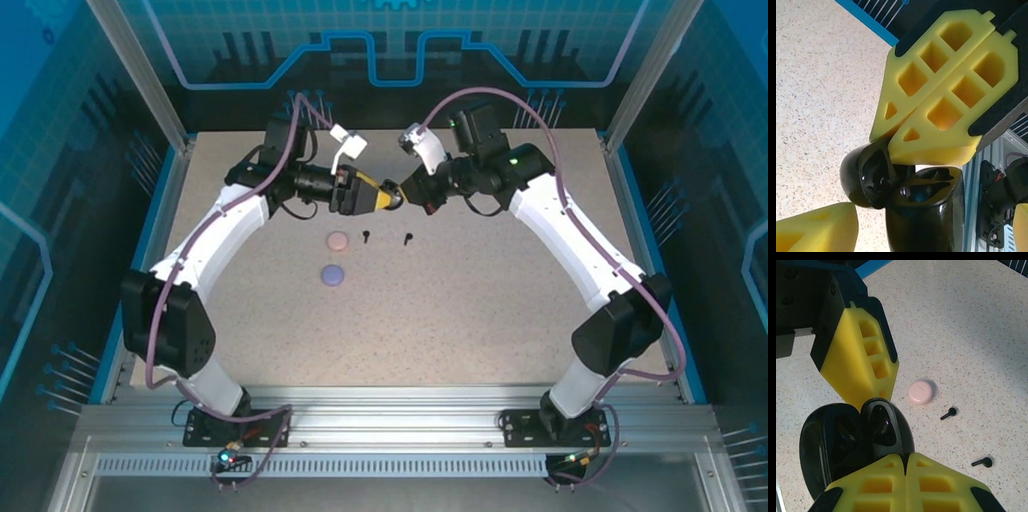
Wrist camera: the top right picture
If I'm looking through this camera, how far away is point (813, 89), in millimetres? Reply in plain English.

Measured from the camera, point (813, 89) is 475 millimetres away.

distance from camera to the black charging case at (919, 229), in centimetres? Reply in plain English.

The black charging case at (919, 229) sits 7.2 centimetres from the camera.

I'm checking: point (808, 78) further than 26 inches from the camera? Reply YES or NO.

NO

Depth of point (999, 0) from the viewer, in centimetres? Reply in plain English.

Point (999, 0) has a depth from the camera of 9.6 centimetres.

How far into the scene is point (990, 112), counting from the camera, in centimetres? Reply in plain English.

Seen from the camera, point (990, 112) lies at a depth of 8.8 centimetres.

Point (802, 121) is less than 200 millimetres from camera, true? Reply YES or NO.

NO

